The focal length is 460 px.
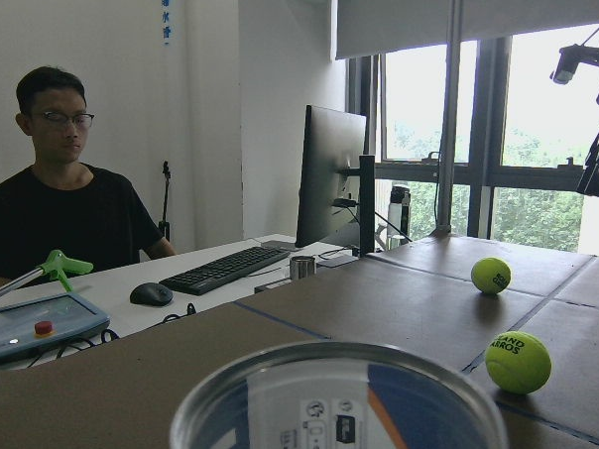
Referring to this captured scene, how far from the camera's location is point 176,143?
2539 mm

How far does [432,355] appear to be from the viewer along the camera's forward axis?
607 mm

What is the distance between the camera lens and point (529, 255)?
1.13m

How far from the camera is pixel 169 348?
624mm

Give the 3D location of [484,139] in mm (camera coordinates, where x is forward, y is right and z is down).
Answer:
(2590, 1031, -476)

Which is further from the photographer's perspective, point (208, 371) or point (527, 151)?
point (527, 151)

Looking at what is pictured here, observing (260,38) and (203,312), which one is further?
(260,38)

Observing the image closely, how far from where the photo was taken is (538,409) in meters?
0.48

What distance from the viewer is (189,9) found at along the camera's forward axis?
2.43 metres

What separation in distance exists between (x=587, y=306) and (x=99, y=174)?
1.38 meters

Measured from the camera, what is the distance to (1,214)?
1270 mm

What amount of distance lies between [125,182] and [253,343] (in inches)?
43.41

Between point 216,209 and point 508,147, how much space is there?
5.423 ft

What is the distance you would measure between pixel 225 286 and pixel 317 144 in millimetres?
440

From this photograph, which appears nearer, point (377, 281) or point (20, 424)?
point (20, 424)

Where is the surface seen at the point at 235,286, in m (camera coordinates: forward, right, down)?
(1.194, -0.166, 0.162)

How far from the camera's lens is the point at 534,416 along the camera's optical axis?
0.47 metres

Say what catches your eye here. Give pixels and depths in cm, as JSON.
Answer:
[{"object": "operator", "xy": [62, 204], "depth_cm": 137.3}]
